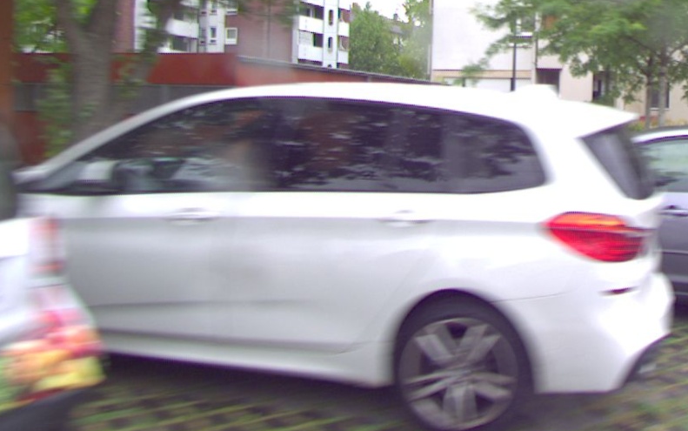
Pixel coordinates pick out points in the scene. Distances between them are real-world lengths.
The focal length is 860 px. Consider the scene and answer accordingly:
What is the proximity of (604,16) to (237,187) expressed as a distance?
9.41m

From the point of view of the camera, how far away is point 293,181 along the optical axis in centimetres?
445

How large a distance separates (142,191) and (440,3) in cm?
3046

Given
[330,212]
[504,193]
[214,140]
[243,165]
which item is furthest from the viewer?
[214,140]

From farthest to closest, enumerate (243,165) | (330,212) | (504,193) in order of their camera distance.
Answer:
(243,165), (330,212), (504,193)

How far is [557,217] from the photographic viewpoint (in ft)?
12.7

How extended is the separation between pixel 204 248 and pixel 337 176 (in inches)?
29.4

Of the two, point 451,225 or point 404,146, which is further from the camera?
point 404,146

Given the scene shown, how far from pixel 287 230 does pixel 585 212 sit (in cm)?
146

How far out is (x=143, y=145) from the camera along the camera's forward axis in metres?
4.86

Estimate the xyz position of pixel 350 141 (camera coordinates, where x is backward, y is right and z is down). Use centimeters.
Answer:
(-430, 4, -35)

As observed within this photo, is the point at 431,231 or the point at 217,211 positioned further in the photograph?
the point at 217,211

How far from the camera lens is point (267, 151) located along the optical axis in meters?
4.53

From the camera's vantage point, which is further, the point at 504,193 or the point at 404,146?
the point at 404,146

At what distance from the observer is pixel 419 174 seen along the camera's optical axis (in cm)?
432

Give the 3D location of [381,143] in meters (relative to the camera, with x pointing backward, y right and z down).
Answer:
(-4.27, 0.19, -0.34)

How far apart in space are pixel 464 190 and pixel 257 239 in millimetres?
1061

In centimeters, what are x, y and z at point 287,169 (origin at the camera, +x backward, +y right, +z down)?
(-473, -29, -24)

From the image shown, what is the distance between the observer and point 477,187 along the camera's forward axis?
4.10 metres

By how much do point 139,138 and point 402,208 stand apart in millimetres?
1600

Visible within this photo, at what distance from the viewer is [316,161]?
4.55 m

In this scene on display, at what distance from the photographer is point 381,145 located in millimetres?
4255

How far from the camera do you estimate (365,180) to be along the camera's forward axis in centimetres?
419
